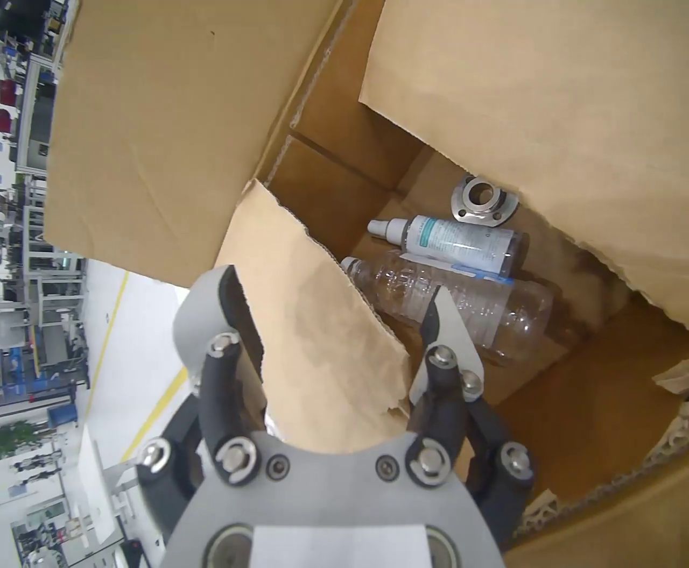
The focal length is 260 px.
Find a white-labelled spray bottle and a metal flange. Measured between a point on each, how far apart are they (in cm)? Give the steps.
White-labelled spray bottle: pixel (455, 243), depth ≈ 21.9 cm
Metal flange: pixel (483, 200), depth ≈ 23.4 cm
Difference across the image ≈ 5.5 cm
Depth difference = 23.4 - 21.9 = 1.5 cm
Distance = sqrt(difference across the image^2 + depth difference^2) = sqrt(5.5^2 + 1.5^2) = 5.7 cm
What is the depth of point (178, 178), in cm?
16.6
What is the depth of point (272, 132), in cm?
16.2
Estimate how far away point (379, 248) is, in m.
0.29
